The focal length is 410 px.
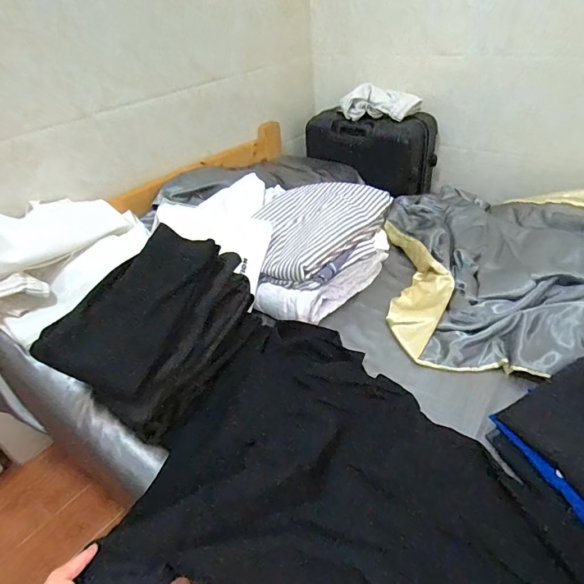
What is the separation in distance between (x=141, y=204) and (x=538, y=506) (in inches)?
48.96

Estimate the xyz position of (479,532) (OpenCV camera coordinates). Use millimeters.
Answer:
(255, 327, 556)

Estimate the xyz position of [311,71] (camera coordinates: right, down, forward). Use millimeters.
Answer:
(89, -984, 1823)

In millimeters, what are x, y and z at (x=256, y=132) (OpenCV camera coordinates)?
(-148, -669, 1718)

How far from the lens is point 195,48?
139.2cm

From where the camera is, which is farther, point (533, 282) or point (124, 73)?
point (124, 73)

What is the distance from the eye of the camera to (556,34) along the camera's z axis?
129.2 centimetres

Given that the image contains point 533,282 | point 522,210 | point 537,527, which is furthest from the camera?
point 522,210

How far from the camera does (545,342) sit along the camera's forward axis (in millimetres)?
795

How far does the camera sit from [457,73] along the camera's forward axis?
4.884 ft

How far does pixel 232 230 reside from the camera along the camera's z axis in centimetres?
102.2

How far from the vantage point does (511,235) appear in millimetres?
1081

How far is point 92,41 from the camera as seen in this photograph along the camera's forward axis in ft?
3.656

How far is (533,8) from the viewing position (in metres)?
1.292

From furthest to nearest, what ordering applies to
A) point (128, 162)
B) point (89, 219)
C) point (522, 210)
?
point (128, 162) → point (522, 210) → point (89, 219)

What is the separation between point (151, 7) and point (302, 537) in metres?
1.422

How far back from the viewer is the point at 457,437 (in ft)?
2.212

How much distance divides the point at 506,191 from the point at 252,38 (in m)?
1.120

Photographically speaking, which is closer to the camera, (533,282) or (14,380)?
(533,282)

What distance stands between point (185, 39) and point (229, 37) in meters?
0.180

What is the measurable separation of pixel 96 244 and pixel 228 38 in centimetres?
91.6

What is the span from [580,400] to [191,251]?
2.278 feet

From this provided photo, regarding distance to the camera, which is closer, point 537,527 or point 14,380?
point 537,527
